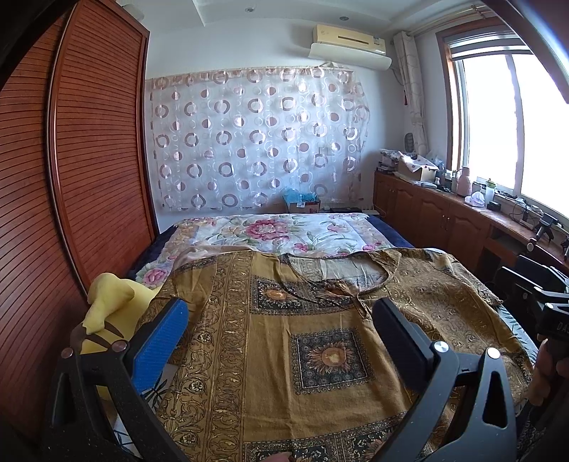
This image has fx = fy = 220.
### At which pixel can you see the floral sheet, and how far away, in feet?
(281, 231), 4.2 ft

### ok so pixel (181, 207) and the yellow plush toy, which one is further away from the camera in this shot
pixel (181, 207)

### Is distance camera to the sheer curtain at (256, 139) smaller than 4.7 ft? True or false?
false

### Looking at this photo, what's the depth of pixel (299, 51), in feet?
5.0 ft

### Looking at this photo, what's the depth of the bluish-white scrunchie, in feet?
There isn't a bluish-white scrunchie in this view.

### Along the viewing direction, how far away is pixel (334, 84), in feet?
5.5 ft

